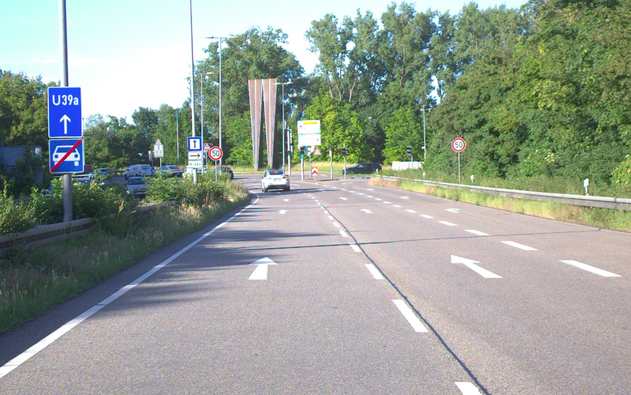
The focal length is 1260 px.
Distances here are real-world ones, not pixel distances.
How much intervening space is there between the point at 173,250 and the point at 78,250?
21.3ft

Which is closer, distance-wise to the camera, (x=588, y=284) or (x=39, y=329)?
(x=39, y=329)

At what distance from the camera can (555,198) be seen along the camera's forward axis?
4314cm

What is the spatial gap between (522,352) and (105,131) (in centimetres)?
1290

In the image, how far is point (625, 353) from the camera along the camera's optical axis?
35.5ft

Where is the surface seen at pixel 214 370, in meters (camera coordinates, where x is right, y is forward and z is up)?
(-0.78, 9.82, -1.34)

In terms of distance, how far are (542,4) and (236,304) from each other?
45.6 meters

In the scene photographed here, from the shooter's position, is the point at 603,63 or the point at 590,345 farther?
the point at 603,63

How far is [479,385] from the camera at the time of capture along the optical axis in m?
9.30

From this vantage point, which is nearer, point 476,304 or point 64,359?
point 64,359

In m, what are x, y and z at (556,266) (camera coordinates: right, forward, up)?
(3.88, 20.35, -1.10)

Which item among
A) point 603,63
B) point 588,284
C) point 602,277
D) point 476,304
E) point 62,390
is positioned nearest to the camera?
point 62,390

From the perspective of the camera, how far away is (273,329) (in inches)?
492

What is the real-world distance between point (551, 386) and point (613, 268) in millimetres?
11284

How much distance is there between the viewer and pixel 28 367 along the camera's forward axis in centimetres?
999

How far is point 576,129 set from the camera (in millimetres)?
55492

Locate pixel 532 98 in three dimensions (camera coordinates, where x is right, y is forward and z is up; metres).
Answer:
(11.27, 65.47, 5.11)

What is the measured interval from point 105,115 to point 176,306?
27.6 ft

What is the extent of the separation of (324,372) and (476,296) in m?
6.25

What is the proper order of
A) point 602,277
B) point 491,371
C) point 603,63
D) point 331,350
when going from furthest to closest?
point 603,63 → point 602,277 → point 331,350 → point 491,371

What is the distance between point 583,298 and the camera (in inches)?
611

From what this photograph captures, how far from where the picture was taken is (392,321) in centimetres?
1331

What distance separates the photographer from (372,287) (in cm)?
1714
